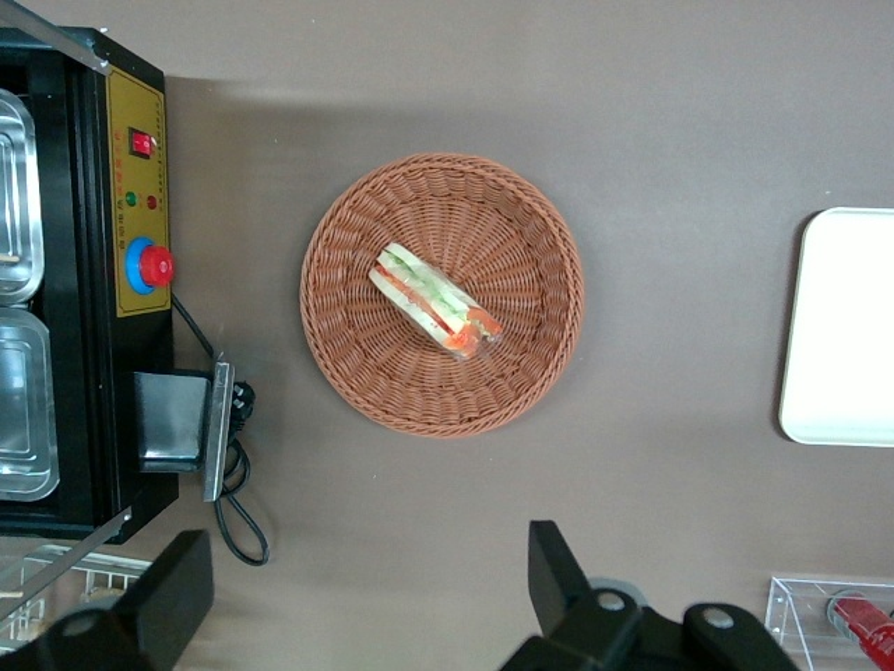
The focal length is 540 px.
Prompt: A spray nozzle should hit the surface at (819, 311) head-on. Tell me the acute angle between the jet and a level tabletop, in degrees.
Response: 89

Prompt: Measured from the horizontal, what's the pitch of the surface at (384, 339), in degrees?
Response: 0

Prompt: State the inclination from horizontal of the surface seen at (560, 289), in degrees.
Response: 61

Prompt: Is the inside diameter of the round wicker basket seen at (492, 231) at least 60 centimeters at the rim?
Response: No.

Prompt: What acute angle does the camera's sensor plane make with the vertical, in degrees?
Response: 82

